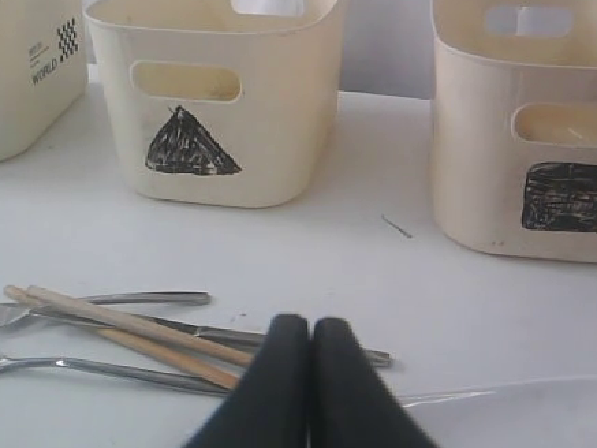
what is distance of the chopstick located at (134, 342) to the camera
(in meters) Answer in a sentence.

Seen from the camera, the chopstick located at (134, 342) lies at a depth of 0.39 metres.

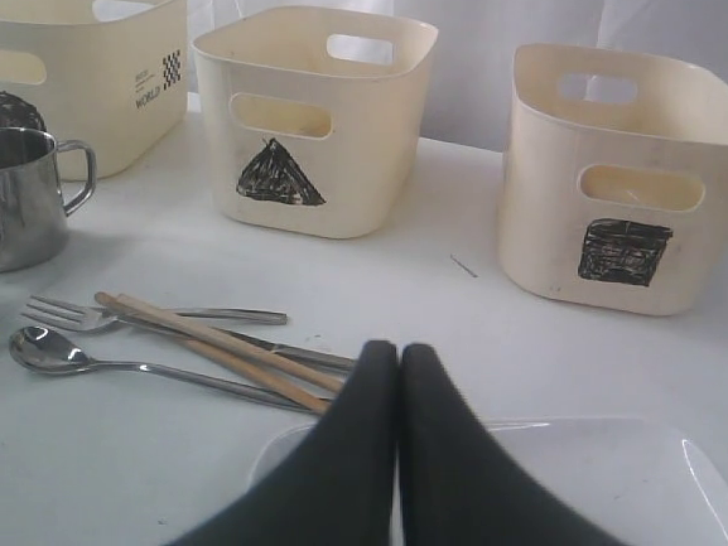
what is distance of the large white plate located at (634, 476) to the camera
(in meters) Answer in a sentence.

Seen from the camera, the large white plate lies at a depth of 0.33 metres.

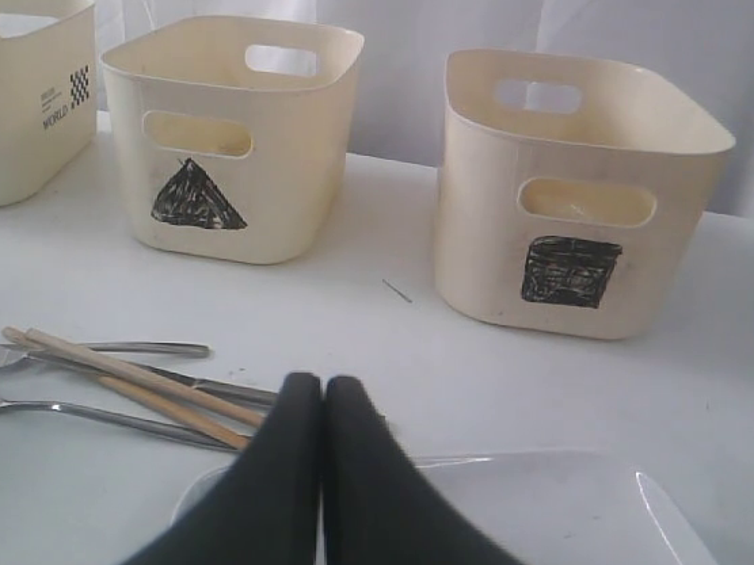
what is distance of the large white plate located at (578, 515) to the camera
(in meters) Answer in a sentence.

Seen from the camera, the large white plate lies at a depth of 0.33 metres.

